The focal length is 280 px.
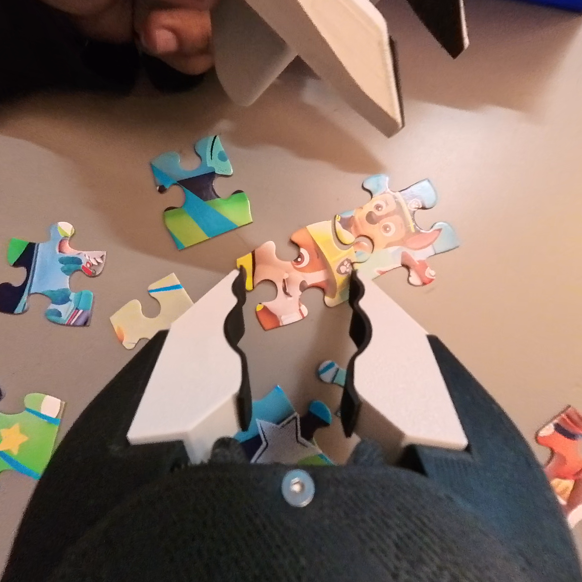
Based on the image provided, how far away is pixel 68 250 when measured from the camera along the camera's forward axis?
168 mm

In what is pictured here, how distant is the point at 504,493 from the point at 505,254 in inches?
5.62

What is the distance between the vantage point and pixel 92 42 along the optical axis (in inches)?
6.27

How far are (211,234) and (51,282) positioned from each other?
0.096 m

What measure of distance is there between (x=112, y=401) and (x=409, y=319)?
0.299 ft

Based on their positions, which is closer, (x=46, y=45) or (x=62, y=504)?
(x=62, y=504)

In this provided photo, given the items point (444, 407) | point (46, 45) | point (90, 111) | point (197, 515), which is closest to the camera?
point (197, 515)

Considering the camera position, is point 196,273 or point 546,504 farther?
point 196,273

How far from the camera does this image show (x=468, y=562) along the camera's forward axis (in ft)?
0.132

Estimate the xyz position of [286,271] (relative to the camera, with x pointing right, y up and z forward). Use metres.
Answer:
(-0.002, 0.011, 0.159)

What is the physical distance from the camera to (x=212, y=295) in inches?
4.33

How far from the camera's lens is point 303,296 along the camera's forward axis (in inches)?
6.19

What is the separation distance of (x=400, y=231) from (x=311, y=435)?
12.3 cm

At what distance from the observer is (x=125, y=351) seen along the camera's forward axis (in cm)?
16.0

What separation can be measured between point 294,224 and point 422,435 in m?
0.127

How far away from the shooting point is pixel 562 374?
144 mm

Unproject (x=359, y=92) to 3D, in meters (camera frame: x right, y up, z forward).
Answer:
(0.021, 0.059, 0.083)

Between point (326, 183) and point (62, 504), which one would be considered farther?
point (326, 183)

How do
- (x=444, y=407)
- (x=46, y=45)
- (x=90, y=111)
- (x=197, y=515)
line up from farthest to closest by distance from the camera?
1. (x=90, y=111)
2. (x=46, y=45)
3. (x=444, y=407)
4. (x=197, y=515)

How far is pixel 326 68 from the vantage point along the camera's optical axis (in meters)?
0.082

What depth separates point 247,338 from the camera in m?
0.157

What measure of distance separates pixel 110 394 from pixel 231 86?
117 mm

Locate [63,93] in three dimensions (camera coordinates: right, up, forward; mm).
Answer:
(-142, 124, 181)
